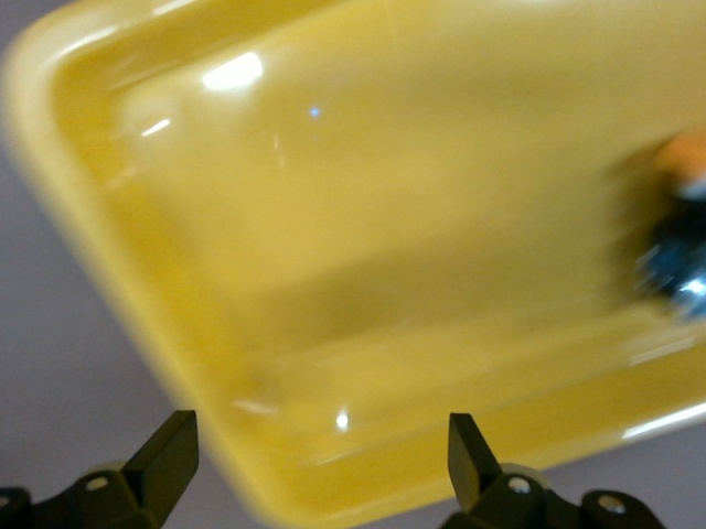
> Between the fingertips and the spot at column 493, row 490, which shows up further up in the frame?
In the frame, the fingertips appear further up.
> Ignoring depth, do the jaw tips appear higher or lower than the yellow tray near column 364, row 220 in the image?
The jaw tips are lower in the image.
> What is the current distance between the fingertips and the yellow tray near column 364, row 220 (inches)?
I estimate 3.5 inches.
